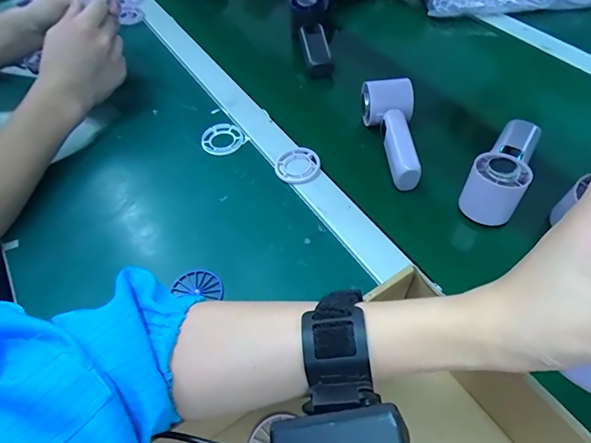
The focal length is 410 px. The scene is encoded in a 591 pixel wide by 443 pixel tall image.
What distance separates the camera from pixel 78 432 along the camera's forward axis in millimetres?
184

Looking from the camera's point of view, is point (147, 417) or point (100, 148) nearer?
point (147, 417)

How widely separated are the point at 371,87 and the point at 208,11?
1.603 feet

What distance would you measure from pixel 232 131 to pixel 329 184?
0.517 feet

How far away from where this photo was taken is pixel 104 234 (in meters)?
0.44

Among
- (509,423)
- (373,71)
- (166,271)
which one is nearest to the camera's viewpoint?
(509,423)

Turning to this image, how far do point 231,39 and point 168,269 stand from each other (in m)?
0.59

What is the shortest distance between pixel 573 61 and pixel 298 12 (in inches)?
16.51

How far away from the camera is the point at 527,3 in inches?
26.20

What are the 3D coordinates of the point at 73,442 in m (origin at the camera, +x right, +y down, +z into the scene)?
(-0.099, 0.099, 0.183)

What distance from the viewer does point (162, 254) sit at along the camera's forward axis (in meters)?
0.43

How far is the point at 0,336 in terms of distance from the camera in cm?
20.7

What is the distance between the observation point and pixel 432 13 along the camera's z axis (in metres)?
0.68

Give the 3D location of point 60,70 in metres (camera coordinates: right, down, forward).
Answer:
(-0.281, -0.180, 0.490)

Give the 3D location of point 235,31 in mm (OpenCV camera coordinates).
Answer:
(-122, -388, 838)

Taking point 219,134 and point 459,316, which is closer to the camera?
point 459,316

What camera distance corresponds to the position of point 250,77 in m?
0.85

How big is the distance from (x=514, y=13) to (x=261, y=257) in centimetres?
60.9

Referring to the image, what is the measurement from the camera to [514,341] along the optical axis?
19.7cm

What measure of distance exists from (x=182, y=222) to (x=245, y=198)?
0.07m

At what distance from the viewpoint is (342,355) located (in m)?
0.22

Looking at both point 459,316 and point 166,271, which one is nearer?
point 459,316

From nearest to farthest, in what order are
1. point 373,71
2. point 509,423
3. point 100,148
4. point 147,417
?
1. point 147,417
2. point 509,423
3. point 100,148
4. point 373,71
